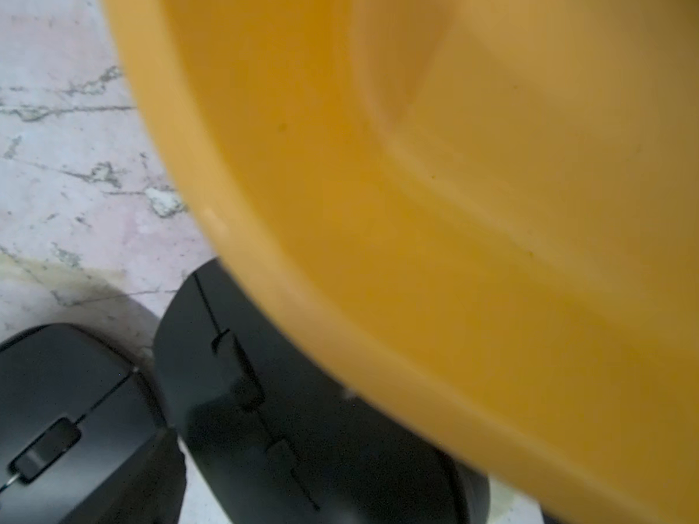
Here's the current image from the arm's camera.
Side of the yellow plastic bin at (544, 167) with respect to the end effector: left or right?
Right, that's it.

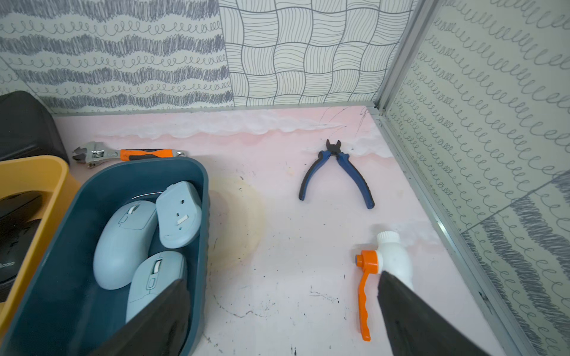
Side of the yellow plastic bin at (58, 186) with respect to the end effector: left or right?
Left, that's it.

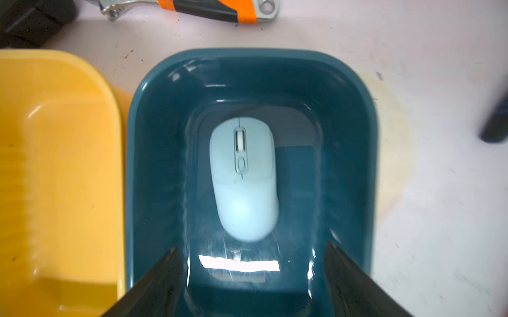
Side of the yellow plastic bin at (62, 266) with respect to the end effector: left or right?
Left, that's it.

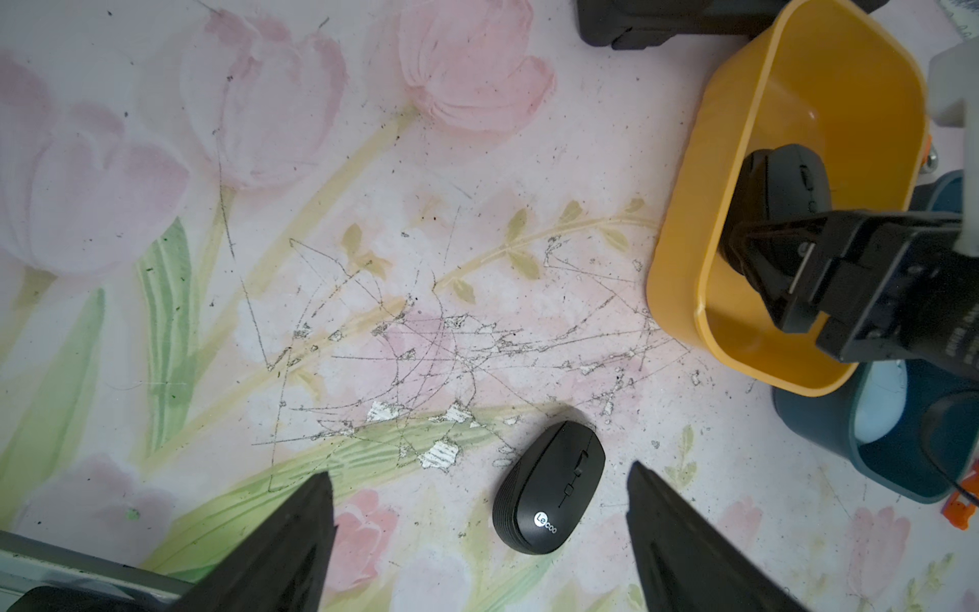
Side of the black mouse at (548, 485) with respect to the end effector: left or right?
Right, that's it.

